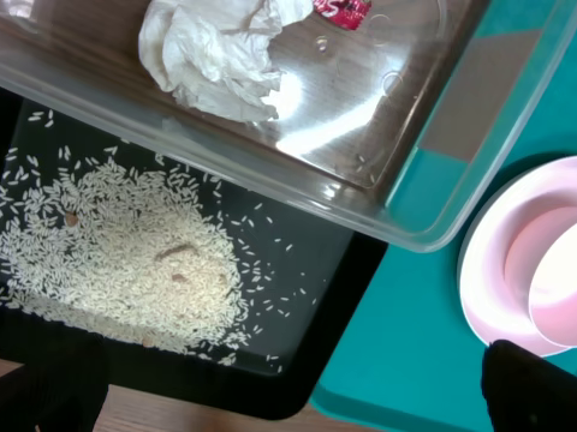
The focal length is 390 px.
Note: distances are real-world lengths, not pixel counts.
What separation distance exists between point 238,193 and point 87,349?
20.8cm

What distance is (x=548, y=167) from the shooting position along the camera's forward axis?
0.299 meters

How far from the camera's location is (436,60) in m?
0.285

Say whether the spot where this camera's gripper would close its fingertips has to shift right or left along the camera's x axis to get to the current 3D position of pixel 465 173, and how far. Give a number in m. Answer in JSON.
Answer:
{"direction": "right", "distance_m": 0.098}

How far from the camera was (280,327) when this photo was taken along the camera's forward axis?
12.92 inches

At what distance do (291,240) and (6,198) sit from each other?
0.656ft

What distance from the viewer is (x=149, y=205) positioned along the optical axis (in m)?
0.282

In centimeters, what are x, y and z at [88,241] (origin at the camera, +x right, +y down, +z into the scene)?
(-14.4, 1.9, 28.3)

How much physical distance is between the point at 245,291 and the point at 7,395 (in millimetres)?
250

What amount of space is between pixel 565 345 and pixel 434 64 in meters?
0.259

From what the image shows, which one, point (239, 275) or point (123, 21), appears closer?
point (123, 21)

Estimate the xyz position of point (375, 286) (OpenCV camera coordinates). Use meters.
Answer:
(0.074, 0.060, 0.330)

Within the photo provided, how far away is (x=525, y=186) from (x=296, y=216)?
7.39 inches

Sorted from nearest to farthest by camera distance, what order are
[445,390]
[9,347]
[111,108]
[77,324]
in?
[111,108], [9,347], [77,324], [445,390]

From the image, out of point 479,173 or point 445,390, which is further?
point 445,390

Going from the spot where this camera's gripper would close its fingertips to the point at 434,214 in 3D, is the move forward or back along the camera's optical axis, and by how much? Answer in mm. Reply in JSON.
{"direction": "forward", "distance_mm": 132}

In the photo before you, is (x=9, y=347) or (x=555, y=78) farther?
(x=555, y=78)

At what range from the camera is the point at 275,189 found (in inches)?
7.82

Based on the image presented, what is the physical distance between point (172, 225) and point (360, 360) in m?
0.204

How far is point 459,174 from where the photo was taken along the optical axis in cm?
22.2

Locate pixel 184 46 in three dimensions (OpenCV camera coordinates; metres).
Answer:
(-0.054, -0.089, 0.205)

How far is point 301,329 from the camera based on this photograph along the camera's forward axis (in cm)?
33.2

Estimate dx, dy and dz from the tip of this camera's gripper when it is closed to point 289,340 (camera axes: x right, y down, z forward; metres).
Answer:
(-0.001, 0.072, 0.239)

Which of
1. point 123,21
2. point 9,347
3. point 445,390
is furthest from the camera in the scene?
point 445,390

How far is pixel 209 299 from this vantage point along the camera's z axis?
0.309 metres

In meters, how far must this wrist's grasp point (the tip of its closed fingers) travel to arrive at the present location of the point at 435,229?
0.151

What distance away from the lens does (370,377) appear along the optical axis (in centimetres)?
35.8
